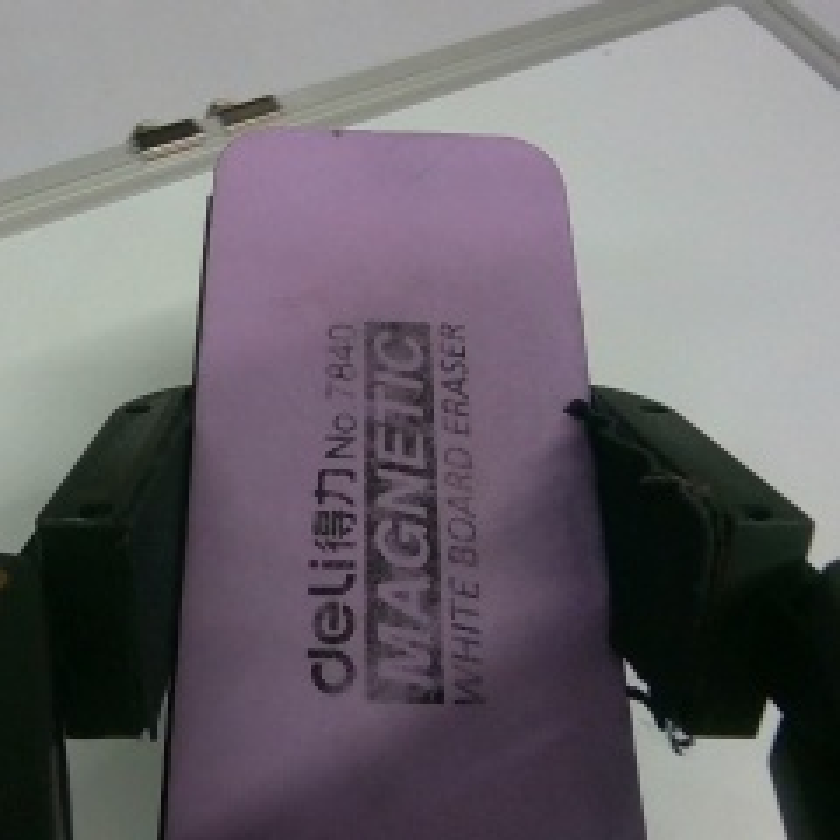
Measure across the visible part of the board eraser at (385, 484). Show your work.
Actual size ≈ 4.3 cm
Edges: (194, 484), (593, 484)
Size in the image = 593 - 194 = 399 px
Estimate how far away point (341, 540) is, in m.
0.079
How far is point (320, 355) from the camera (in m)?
0.086
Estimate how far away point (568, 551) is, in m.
0.080
